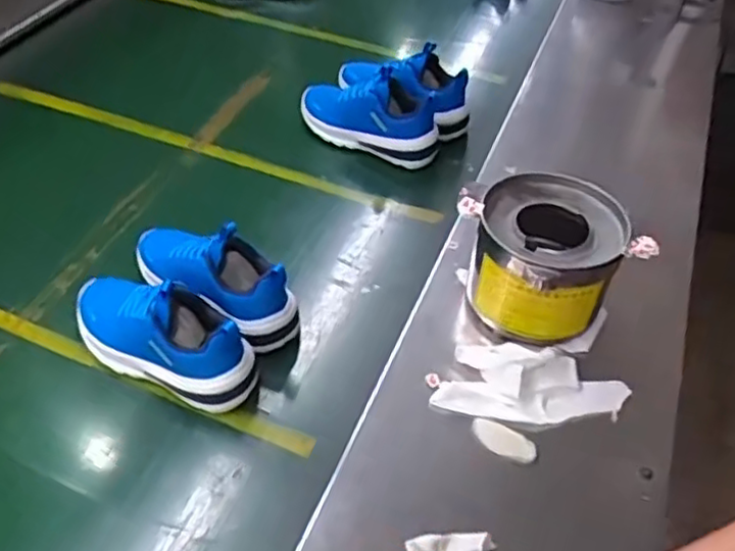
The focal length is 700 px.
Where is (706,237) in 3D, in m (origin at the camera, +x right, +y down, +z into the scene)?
(0.903, -0.102, 1.864)

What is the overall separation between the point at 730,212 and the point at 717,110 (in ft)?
1.159

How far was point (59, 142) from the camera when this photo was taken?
96.2 centimetres

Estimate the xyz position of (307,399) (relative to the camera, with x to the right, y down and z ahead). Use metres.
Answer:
(-0.062, 0.128, 0.722)

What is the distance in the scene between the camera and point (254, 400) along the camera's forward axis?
68.3 centimetres

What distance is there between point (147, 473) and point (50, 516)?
83 millimetres

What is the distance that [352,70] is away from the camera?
98.0cm

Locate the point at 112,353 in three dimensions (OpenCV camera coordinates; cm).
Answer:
(-24.4, 7.5, 67.1)

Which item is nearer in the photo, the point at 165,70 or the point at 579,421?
the point at 579,421

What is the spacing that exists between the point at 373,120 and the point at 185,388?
42.8 centimetres

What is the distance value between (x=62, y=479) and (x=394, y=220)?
455 millimetres

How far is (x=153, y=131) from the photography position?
0.925 m

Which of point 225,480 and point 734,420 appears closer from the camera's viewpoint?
point 225,480

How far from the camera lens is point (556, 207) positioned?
0.700 metres

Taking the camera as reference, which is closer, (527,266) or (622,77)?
(527,266)

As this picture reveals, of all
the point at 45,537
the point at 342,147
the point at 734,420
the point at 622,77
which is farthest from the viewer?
the point at 734,420

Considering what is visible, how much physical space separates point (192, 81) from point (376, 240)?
0.678 meters

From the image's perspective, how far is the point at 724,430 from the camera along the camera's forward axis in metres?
1.806

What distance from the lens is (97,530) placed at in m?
0.582

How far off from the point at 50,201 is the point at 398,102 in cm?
52.3

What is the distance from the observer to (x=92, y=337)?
68.3 cm

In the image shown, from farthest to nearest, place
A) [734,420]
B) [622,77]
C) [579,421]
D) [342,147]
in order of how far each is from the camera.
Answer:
1. [734,420]
2. [622,77]
3. [342,147]
4. [579,421]

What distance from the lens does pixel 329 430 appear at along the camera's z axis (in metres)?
0.720
